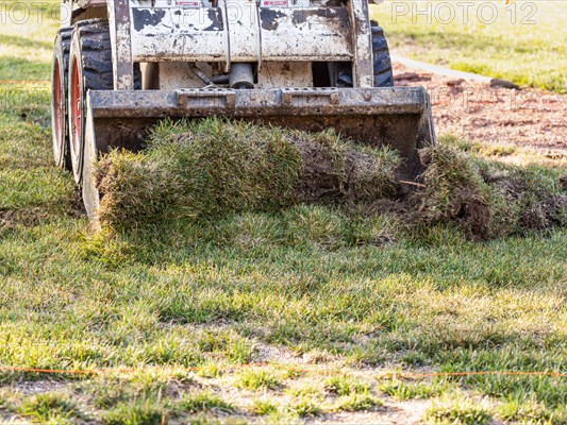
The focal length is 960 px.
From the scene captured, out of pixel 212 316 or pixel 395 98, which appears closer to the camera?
pixel 212 316

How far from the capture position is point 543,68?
13736 mm

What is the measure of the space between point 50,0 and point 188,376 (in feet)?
70.0

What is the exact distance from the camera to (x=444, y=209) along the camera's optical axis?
6.12 m

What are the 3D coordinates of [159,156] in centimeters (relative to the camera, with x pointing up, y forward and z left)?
(35, 595, 77)

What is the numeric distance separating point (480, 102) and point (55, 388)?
8.43m

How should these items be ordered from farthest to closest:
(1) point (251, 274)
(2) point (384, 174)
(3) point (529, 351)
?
(2) point (384, 174) → (1) point (251, 274) → (3) point (529, 351)

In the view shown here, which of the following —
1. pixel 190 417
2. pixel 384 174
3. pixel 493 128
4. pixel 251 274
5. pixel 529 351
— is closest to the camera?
pixel 190 417

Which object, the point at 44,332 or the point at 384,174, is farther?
the point at 384,174

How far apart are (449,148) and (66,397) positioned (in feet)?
11.2

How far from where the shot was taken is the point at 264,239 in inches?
235

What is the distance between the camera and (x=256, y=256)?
5820 mm

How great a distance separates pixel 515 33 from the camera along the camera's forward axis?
18737 millimetres

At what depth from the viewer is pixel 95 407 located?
12.5 ft

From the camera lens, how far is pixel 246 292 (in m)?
5.14

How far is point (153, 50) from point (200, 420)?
3538 mm

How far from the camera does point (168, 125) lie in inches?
249

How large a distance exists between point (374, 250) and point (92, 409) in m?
2.60

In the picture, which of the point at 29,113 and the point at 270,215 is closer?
the point at 270,215

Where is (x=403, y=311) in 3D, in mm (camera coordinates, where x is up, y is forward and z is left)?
(-512, 4934, -619)

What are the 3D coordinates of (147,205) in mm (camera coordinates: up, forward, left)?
(42, 5785, 822)

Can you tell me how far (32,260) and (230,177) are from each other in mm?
1340

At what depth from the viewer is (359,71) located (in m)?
6.98
